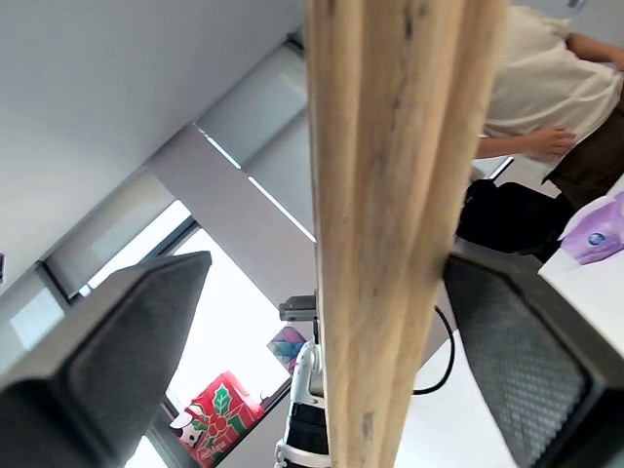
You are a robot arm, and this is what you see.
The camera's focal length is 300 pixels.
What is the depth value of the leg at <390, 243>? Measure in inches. 2.9 in.
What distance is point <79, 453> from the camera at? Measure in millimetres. Looks like 51 mm.
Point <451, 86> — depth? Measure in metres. It's 0.058 m away.
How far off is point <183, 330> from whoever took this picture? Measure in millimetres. 80 mm or so.
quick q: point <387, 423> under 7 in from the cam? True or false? true
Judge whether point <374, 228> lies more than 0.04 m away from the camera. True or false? true
